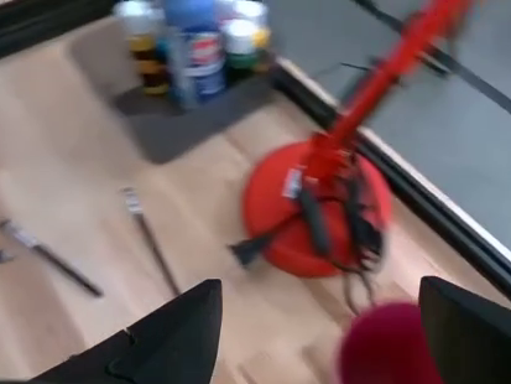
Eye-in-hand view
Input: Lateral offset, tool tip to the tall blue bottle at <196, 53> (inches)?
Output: For the tall blue bottle at <196, 53>: 4.0 inches left.
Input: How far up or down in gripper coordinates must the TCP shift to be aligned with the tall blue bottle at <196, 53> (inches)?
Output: The up/down offset of the tall blue bottle at <196, 53> from the tool axis, in the gripper's own frame, is 2.9 inches up.
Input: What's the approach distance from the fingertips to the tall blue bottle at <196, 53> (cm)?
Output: 31.8 centimetres in the pointing direction.
